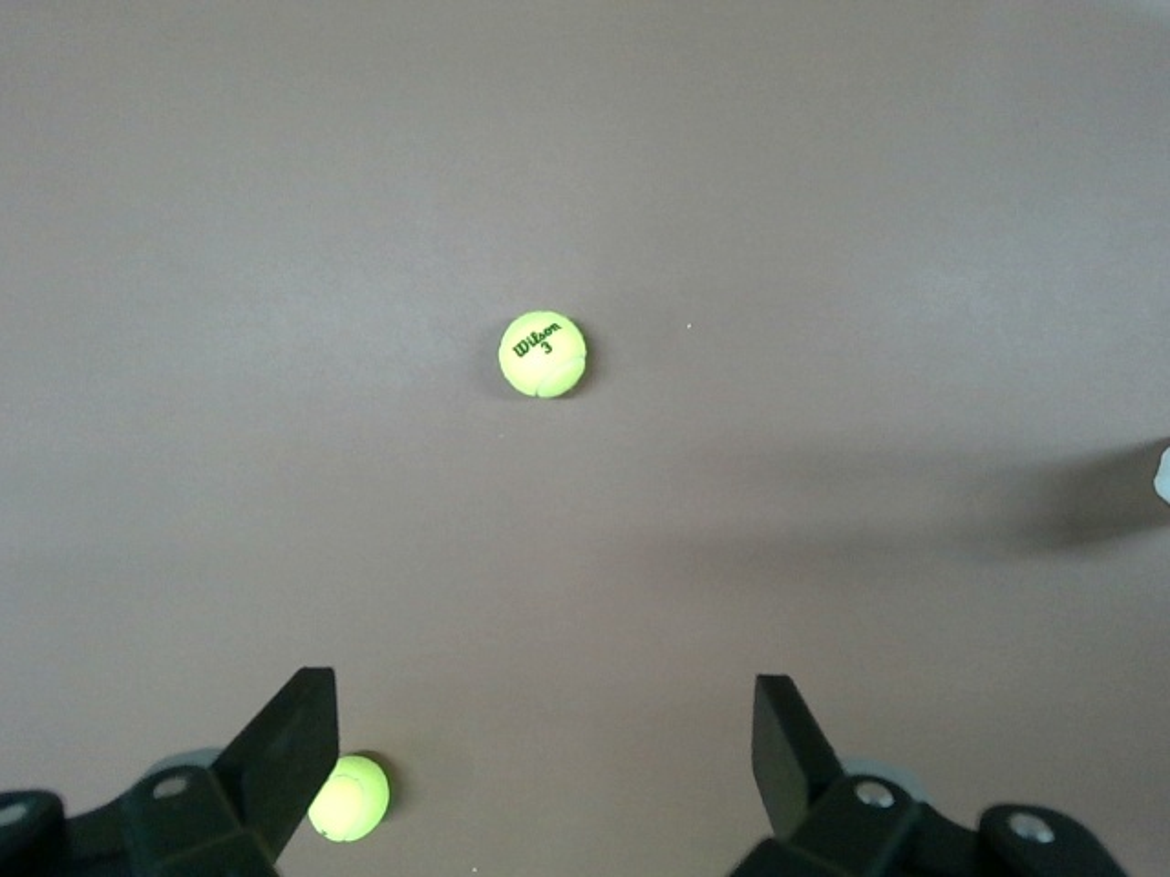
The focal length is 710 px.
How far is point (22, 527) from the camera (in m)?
0.63
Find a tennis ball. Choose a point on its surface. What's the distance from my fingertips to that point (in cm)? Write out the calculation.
Where the fingertips would meet: pixel (546, 714), depth ≈ 16.4 cm
Tennis ball: pixel (542, 348), depth ≈ 54.2 cm
Ahead = object depth - fingertip depth = 54.2 - 16.4 = 37.8 cm
Right of the fingertips ≈ -2.7 cm
Down from the fingertips ≈ -13.7 cm
Distance = sqrt(ahead^2 + right^2 + down^2) = sqrt(37.8^2 + (-2.7)^2 + (-13.7)^2) = 40.3 cm
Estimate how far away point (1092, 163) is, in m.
0.57
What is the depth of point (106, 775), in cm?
65.4
